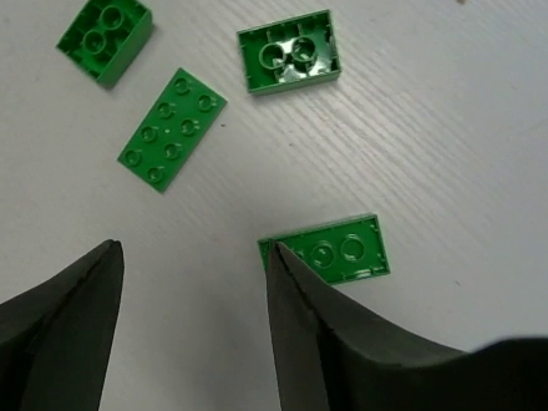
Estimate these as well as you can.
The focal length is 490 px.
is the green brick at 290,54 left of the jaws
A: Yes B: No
B
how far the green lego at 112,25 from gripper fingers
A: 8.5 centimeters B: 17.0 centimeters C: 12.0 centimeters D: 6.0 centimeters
B
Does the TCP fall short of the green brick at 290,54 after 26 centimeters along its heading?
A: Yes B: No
B
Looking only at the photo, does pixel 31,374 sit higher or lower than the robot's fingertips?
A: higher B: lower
B
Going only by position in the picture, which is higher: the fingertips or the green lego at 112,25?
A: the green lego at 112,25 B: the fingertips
A
